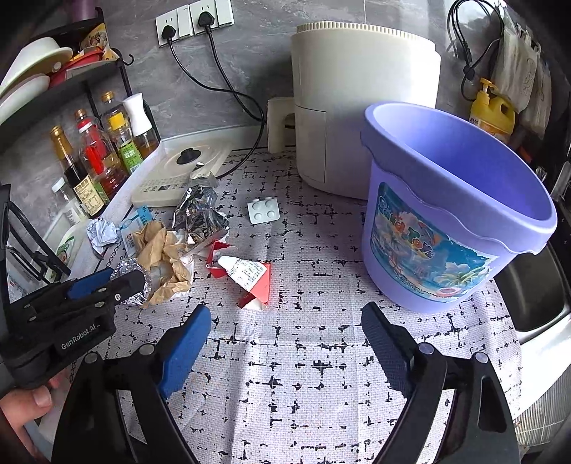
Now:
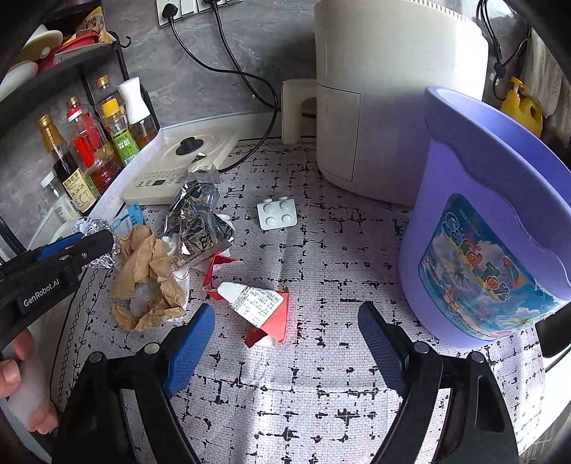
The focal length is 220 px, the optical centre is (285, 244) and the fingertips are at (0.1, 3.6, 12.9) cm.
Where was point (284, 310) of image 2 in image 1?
[267, 278]
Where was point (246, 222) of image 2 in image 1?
[239, 218]
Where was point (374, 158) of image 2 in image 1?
[342, 163]
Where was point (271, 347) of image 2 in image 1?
[259, 311]
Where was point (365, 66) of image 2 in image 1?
[329, 88]
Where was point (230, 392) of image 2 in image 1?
[226, 348]
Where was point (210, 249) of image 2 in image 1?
[211, 236]
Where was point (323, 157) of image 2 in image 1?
[301, 164]
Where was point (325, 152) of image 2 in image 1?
[302, 160]
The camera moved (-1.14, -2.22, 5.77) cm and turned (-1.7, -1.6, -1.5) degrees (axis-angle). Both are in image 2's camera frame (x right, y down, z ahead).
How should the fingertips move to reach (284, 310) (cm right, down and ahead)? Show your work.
Match in image 1: (267, 278)
Lens distortion: small
Without the rotation = (267, 278) rotated by (1.7, 1.6, 1.5) degrees = (272, 271)
Parallax in y = 271 − 310 = -39 px
Pixels from centre = 271 − 244 = 27 px
Depth = (focal length × move down − pixels from centre × move ahead) ÷ parallax = (220 × (-2.22) − 27 × 5.77) ÷ (-39) = (-488.4 − 155.79) ÷ (-39) = -644.19 ÷ (-39) = 16.5 cm
Right of the camera ≈ -0.1 cm
Down from the camera ≈ 5.1 cm
Offset = (right, down, depth) − fingertips = (-0.1, 5.1, 16.5) − (0.1, 3.6, 12.9) = (-0.2, 1.5, 3.6) cm
Between the fingers? no
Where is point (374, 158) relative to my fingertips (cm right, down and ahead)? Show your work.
Match in image 1: (342, 163)
Lens distortion: too large to triangulate
Estimated depth ≈ 21.0 cm
Right of the camera ≈ 9.6 cm
Down from the camera ≈ -9.3 cm
Offset = (right, down, depth) − fingertips = (9.6, -9.3, 21.0) − (0.1, 3.6, 12.9) = (9.5, -12.9, 8.1) cm
Between the fingers? no
